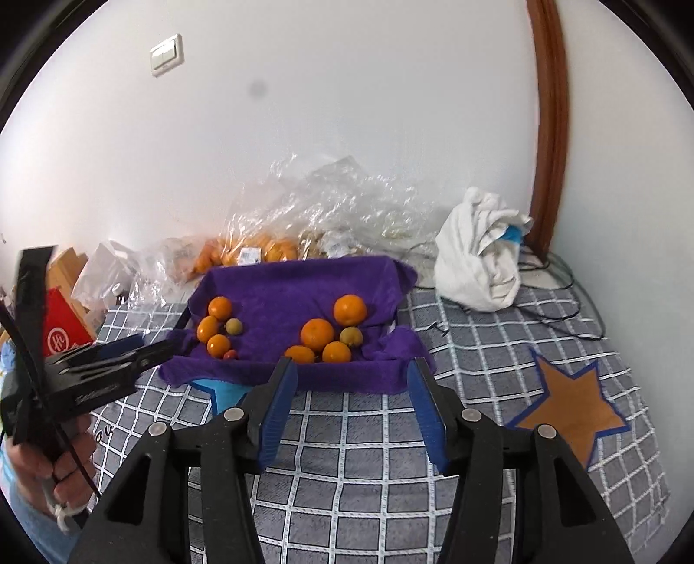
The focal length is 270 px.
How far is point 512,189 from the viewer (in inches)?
19.48

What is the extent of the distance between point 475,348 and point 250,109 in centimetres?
57.0

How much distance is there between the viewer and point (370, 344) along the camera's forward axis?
1.071ft

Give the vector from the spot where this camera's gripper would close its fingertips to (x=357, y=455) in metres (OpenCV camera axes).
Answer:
(0.004, 0.119, 0.097)

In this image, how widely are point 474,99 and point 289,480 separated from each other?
66.7cm

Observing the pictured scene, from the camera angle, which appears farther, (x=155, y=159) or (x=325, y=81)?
(x=155, y=159)

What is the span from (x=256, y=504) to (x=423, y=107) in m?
0.645

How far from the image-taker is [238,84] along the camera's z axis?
1.204 feet

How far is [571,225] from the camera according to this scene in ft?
1.353

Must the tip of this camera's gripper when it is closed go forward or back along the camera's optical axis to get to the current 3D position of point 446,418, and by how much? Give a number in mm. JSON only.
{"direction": "back", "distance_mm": 58}

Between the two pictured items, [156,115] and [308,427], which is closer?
[308,427]

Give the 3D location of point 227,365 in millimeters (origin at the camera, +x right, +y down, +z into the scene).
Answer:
(-149, 84, 286)

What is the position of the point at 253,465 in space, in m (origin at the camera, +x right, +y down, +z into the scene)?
(-0.027, 0.047, 0.060)

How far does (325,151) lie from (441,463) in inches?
20.89

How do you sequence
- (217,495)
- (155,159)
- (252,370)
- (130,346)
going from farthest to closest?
(155,159) > (252,370) > (130,346) > (217,495)

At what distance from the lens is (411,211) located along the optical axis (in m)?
0.472

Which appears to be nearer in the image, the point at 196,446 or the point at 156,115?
the point at 196,446

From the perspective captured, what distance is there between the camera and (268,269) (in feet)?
1.440

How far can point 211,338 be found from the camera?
0.322 metres

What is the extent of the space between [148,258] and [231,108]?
1.179ft

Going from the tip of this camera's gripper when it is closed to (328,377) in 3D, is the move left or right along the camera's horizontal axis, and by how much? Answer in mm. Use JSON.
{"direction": "left", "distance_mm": 28}

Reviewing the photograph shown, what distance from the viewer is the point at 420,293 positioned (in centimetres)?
39.6

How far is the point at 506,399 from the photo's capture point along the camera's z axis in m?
0.244

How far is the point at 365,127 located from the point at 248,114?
23.5 centimetres

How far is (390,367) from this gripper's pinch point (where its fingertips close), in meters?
0.151

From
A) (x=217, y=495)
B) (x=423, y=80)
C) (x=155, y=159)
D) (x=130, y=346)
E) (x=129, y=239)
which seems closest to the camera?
(x=217, y=495)

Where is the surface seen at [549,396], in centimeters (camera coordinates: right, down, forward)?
(22.9, 11.7, 23.1)
